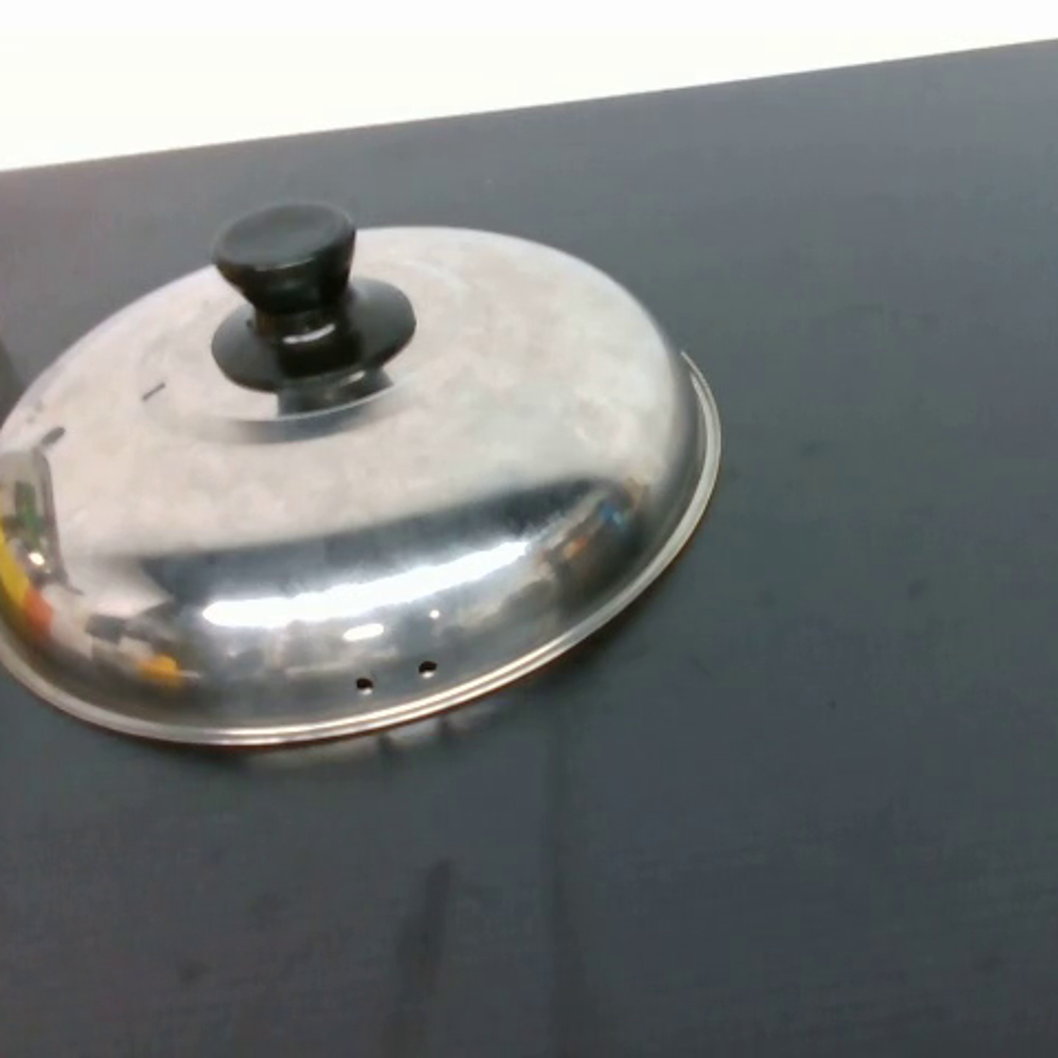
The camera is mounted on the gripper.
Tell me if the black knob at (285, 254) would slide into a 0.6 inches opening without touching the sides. no
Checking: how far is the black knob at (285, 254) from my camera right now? about 12.9 inches
